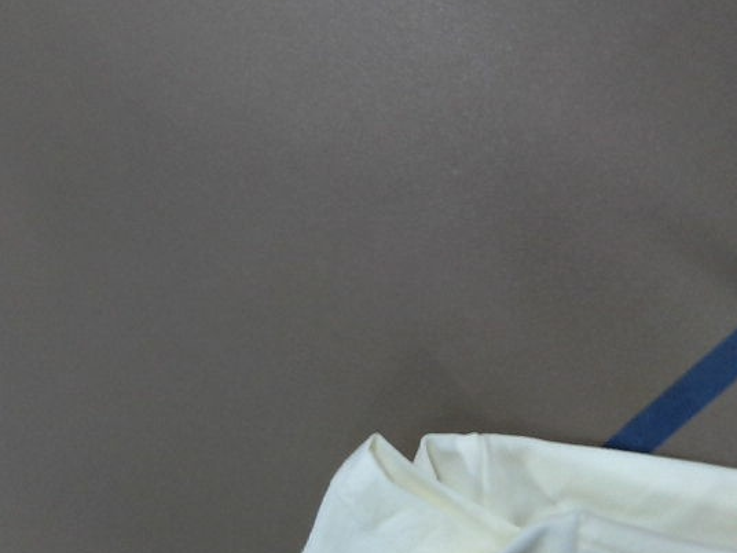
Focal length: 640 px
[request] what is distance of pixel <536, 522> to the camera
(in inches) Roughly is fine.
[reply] about 7 in
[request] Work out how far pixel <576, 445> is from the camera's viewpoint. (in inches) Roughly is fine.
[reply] about 7 in
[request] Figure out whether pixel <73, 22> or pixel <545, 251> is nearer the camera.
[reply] pixel <545, 251>
